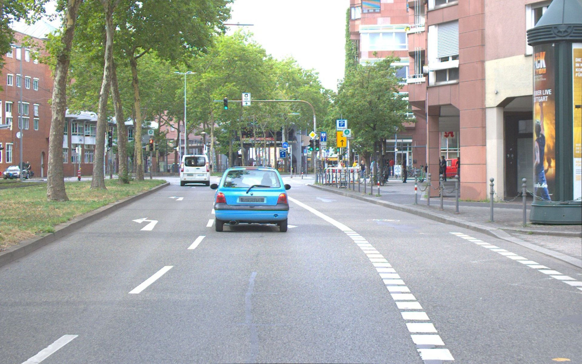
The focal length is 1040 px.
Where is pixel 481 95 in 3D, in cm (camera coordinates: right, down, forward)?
(647, -276, 3495)

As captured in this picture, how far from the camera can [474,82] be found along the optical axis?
35339 mm

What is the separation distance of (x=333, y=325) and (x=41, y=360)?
2.94 metres

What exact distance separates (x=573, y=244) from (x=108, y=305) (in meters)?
11.0

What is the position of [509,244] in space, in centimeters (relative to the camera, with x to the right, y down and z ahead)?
(415, 124, 1956)

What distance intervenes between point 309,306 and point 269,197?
1019 centimetres

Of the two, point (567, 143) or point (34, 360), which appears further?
point (567, 143)

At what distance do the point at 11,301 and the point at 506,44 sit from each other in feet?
83.5

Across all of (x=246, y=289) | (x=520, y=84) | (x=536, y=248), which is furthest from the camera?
(x=520, y=84)

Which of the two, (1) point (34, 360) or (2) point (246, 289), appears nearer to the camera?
(1) point (34, 360)

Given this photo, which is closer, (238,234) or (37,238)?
(37,238)

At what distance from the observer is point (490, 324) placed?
9.96 meters

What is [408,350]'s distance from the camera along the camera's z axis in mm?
8529

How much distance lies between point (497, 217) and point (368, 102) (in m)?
34.2

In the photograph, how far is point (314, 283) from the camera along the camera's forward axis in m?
13.0

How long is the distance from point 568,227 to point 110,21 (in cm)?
3136

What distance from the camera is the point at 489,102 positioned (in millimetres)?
34596

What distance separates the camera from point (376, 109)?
226 ft

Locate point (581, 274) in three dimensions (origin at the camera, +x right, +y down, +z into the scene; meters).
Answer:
(4.09, 1.34, 14.52)

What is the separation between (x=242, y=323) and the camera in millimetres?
9857

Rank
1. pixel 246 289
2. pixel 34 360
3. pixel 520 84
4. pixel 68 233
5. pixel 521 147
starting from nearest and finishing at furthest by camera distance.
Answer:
1. pixel 34 360
2. pixel 246 289
3. pixel 68 233
4. pixel 520 84
5. pixel 521 147

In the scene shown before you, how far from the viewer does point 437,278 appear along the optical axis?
13.7 meters

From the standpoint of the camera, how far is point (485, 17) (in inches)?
1363
